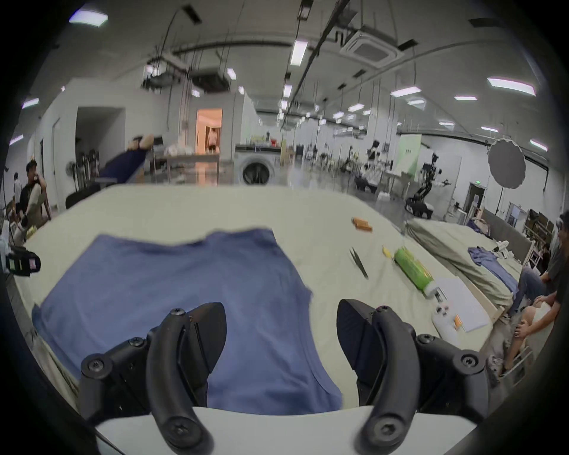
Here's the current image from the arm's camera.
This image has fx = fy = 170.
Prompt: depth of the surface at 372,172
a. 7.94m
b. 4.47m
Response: b

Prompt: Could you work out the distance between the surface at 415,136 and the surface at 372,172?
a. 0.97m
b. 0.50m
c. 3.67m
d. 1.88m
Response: d

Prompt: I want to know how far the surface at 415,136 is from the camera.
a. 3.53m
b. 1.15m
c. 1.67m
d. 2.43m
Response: a

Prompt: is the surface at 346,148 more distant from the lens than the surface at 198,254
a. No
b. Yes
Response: b

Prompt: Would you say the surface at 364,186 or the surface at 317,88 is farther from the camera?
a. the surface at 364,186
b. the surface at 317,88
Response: b

